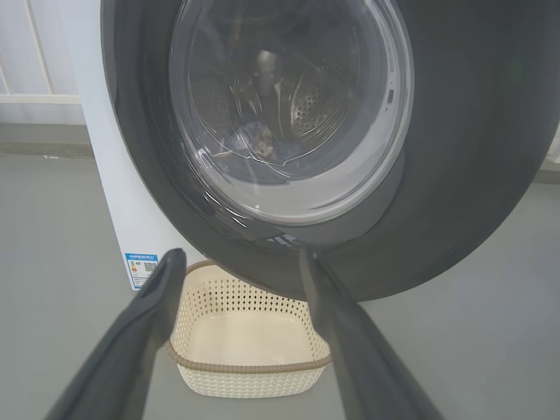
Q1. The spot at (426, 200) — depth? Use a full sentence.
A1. From the look of it, the spot at (426, 200) is 268 millimeters from the camera.

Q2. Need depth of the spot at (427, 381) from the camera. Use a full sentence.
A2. The spot at (427, 381) has a depth from the camera of 539 millimeters.

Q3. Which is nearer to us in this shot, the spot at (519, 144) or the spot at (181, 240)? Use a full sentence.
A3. Looking at the spot at (519, 144) and the spot at (181, 240), what sits nearer the lens is the spot at (519, 144).

